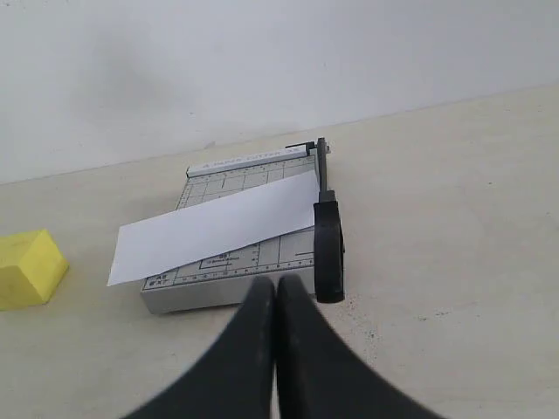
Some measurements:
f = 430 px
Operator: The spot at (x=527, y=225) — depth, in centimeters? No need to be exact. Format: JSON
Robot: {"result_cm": 41}
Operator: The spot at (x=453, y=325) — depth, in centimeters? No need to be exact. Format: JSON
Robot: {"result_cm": 34}
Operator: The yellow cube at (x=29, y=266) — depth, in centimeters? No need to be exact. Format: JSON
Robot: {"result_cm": 47}
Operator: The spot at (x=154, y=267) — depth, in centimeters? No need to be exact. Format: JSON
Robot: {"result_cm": 43}
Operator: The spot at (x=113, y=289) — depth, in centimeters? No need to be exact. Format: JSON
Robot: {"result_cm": 47}
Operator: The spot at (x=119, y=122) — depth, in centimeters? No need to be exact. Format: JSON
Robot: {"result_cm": 70}
